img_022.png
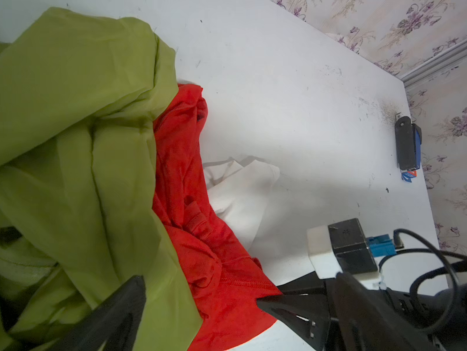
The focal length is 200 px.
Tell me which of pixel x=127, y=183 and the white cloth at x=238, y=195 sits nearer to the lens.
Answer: The closer one is pixel x=127, y=183.
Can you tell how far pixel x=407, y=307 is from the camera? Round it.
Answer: I'd estimate 19 cm.
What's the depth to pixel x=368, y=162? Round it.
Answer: Approximately 48 cm.
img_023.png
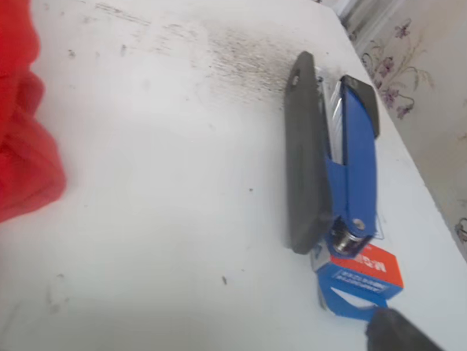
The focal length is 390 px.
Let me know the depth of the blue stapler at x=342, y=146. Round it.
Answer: It's about 27 cm away.
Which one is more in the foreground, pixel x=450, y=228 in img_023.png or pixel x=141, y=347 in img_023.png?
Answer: Pixel x=141, y=347 in img_023.png, I think.
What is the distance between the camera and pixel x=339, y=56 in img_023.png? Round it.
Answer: Somewhere near 42 cm.
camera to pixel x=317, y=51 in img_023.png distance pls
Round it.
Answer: Somewhere near 41 cm.
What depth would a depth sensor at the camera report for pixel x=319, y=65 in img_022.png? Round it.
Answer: Maybe 48 cm.
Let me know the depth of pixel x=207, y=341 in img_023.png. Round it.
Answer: 19 cm, roughly.
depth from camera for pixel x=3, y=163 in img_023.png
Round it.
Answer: Maybe 15 cm.
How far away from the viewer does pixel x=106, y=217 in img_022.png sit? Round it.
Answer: About 13 cm.
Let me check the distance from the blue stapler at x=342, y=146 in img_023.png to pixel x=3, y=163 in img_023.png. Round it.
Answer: Somewhere around 20 cm.
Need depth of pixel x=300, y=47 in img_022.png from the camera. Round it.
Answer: 46 cm from the camera.
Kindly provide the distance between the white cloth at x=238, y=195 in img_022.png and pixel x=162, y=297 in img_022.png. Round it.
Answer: It's about 16 cm.
